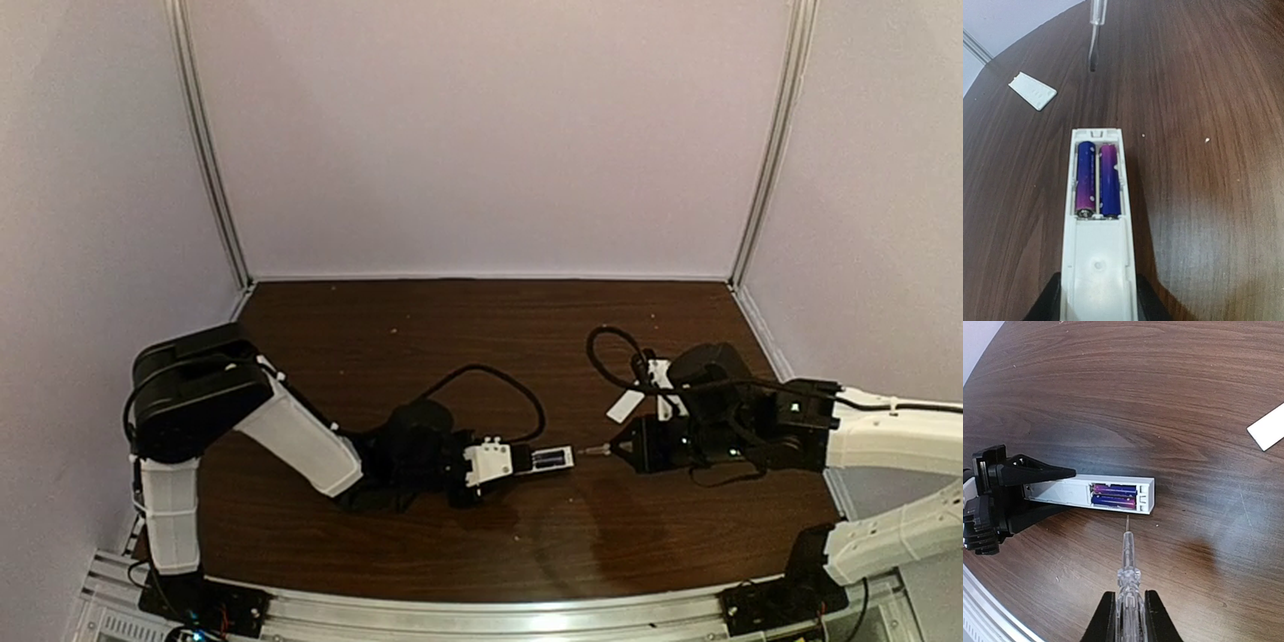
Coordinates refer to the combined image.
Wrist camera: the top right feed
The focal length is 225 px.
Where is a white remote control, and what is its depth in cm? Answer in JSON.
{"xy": [1097, 257], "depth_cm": 8.4}
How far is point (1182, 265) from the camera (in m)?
0.10
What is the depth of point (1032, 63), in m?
0.34
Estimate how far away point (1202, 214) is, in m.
0.10
